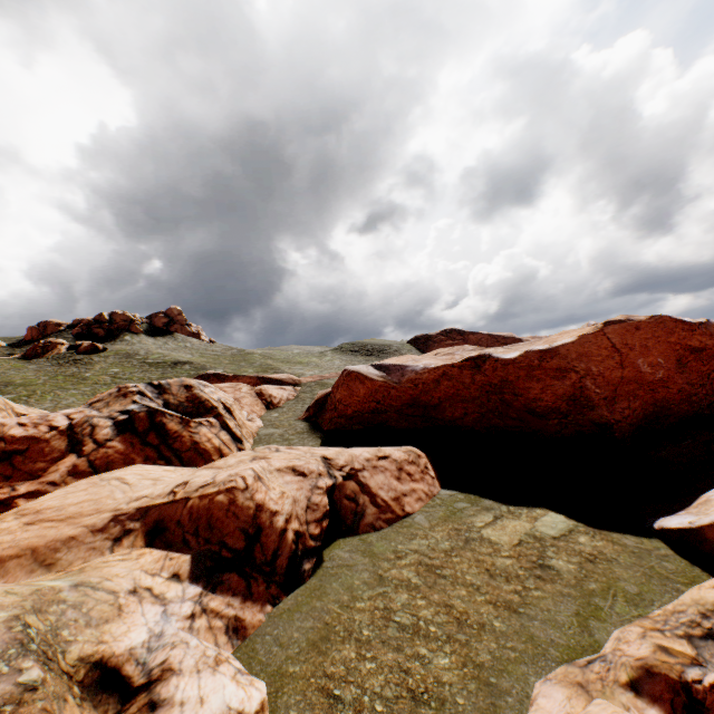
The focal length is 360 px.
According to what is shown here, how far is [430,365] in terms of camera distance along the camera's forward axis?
28.5m

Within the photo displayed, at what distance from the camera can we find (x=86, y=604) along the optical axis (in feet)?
29.4

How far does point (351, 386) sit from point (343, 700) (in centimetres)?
2152

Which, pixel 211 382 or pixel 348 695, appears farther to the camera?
pixel 211 382

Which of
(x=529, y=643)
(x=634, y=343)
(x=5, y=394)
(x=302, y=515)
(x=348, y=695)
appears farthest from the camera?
(x=5, y=394)

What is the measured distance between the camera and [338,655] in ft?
34.4

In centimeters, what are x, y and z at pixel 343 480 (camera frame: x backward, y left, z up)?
(-1798, 70, -621)

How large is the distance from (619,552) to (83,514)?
22.1 meters

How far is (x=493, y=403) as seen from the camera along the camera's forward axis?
27812mm

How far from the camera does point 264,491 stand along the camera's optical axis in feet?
47.4

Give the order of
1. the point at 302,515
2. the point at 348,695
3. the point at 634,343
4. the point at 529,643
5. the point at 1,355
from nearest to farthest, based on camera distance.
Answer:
the point at 348,695, the point at 529,643, the point at 302,515, the point at 634,343, the point at 1,355

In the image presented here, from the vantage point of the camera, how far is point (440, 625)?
11.6 meters

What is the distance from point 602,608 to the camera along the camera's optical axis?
12.2 m

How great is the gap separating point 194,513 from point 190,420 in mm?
11698

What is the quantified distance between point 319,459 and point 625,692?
1318cm

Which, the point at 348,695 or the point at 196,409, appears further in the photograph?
the point at 196,409

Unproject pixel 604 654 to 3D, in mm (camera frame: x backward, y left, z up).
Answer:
(-9250, -6403, -7704)

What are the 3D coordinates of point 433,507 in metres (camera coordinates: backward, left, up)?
(-18.89, -4.04, -7.94)

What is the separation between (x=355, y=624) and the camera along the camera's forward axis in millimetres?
11547

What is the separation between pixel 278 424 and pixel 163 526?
65.6 feet

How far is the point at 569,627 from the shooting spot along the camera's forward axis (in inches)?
454

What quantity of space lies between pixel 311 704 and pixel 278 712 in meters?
0.84

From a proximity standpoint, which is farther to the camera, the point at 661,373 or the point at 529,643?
the point at 661,373
